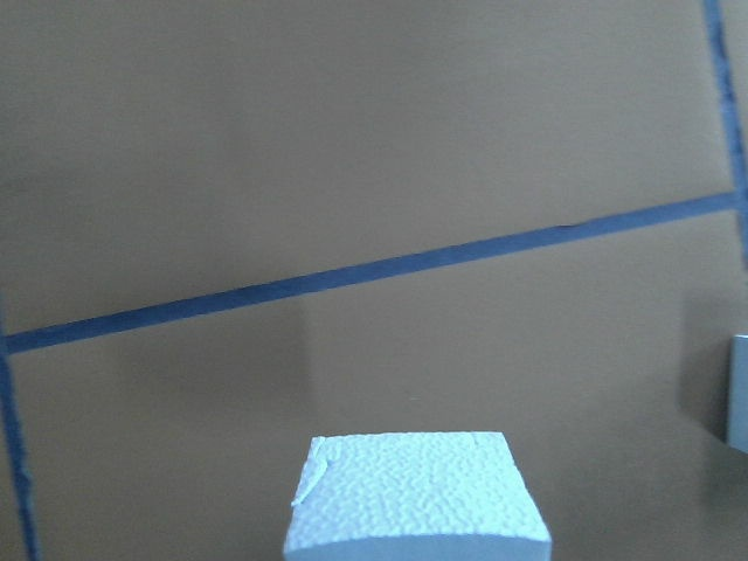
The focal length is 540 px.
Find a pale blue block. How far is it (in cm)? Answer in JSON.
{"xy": [395, 496], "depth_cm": 12.0}
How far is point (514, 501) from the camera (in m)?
0.12
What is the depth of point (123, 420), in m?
0.28
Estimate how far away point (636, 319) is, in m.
0.30
